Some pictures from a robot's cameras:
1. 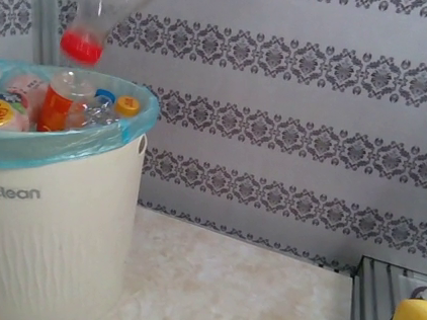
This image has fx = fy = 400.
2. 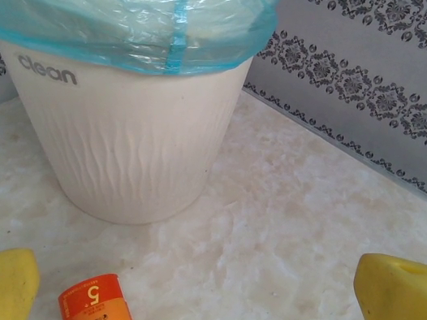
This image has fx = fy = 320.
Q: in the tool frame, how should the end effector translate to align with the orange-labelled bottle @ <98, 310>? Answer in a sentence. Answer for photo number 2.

Depth aside, aligning with the orange-labelled bottle @ <98, 310> needs a move of 3.3in left and 6.9in down.

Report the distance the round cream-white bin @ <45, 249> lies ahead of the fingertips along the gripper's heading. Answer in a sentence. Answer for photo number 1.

The forward distance from the fingertips along the gripper's axis to the round cream-white bin @ <45, 249> is 12.1in.

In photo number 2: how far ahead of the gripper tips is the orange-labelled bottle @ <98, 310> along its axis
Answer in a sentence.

The along-axis distance from the fingertips to the orange-labelled bottle @ <98, 310> works out to 4.6in.

